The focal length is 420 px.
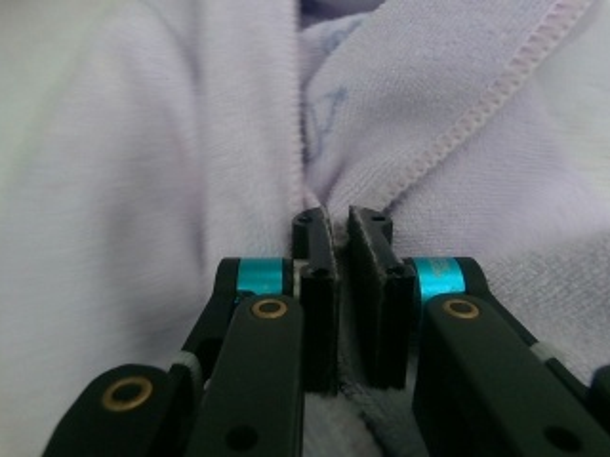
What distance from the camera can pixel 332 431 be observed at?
8.7 centimetres

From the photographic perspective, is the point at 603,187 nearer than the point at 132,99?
Yes

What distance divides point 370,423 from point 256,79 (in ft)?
0.349

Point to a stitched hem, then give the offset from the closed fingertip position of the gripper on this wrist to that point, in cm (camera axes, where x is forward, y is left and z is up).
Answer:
[502,80], offset (-0.2, -4.6, 4.8)

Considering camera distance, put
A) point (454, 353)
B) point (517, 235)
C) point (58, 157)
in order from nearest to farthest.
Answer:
point (454, 353) < point (517, 235) < point (58, 157)

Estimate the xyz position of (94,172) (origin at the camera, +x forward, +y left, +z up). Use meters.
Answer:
(0.153, 0.079, 0.021)

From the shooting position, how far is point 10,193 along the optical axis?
161 mm

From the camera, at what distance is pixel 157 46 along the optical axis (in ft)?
0.584

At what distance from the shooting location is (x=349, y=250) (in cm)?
10.0

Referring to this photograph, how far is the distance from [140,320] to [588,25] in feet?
0.582

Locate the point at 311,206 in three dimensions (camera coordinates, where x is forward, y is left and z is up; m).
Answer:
(0.115, -0.002, 0.006)

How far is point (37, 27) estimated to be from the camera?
0.198 metres

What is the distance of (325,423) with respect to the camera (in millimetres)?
87

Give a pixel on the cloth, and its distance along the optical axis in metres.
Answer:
[130,191], 0.147 metres

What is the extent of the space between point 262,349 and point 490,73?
0.096 m

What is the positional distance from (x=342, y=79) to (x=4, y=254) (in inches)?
5.20

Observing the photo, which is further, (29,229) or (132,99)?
(132,99)

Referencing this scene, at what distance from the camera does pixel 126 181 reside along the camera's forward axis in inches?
5.87

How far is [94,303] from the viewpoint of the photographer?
12.6 centimetres
